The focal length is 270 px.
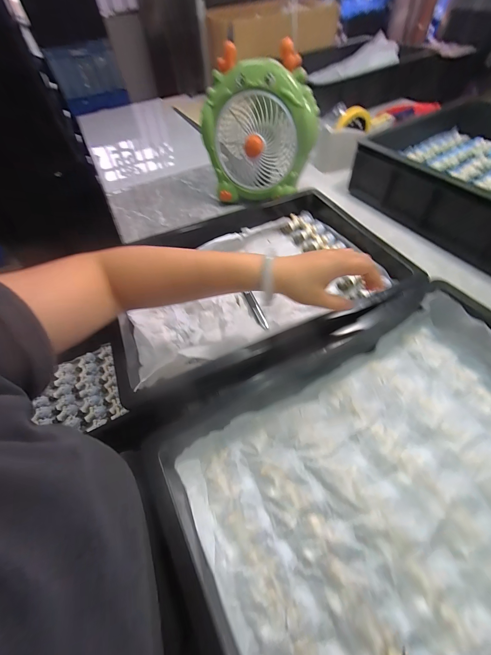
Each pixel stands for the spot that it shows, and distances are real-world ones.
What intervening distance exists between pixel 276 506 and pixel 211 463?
0.274ft

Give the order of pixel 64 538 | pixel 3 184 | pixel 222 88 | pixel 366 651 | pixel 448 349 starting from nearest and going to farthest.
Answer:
1. pixel 64 538
2. pixel 366 651
3. pixel 448 349
4. pixel 222 88
5. pixel 3 184

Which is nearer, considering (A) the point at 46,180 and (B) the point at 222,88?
(B) the point at 222,88

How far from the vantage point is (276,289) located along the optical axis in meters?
0.31

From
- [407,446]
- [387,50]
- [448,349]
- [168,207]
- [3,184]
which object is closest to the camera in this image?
[407,446]

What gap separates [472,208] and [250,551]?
2.008 ft

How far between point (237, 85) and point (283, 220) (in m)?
0.26

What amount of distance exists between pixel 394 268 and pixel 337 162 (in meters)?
0.49

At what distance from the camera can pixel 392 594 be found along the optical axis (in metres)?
0.24

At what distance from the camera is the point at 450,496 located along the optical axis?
0.887 ft

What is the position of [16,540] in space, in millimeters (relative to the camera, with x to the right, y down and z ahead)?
(-128, 119, 149)

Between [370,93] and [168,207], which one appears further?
[370,93]

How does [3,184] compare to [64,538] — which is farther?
[3,184]

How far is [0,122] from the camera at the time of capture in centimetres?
82.9

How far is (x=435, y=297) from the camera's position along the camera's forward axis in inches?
14.33

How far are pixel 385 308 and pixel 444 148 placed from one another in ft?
1.94

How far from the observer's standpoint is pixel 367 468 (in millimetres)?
294

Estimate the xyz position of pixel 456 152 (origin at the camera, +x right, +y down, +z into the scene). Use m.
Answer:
(0.504, -0.419, 0.638)

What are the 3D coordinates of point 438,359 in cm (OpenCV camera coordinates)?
(26.4, 4.4, 36.5)

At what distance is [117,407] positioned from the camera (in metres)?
0.71

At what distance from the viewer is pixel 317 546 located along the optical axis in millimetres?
262

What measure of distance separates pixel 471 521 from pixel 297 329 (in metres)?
0.26

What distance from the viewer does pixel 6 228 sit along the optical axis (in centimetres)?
100.0
